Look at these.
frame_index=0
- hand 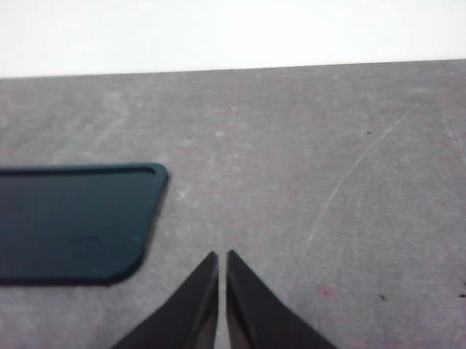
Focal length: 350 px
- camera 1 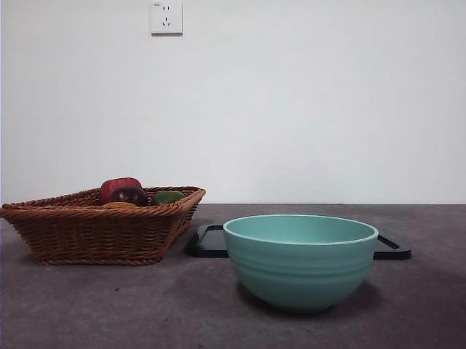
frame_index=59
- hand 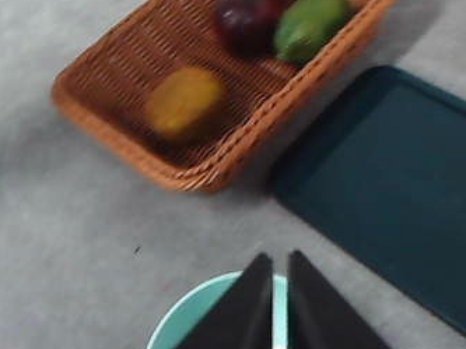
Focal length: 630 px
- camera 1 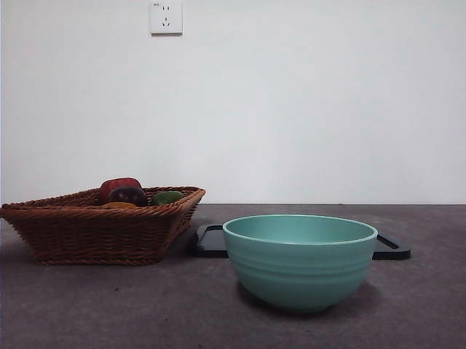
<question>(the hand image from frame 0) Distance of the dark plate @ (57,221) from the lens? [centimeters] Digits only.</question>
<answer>32.7</answer>
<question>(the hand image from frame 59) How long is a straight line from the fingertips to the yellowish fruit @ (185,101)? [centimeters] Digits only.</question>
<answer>39.4</answer>
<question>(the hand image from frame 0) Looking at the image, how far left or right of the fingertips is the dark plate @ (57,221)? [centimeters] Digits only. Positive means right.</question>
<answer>-15.0</answer>
